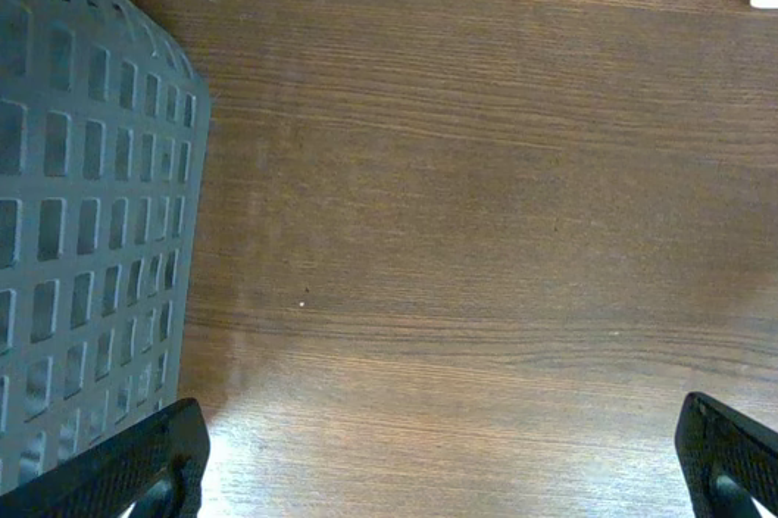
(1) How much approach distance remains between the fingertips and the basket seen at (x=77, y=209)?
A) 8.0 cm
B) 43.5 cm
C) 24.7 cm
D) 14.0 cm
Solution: D)
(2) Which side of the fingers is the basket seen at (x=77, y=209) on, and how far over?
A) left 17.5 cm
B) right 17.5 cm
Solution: A)
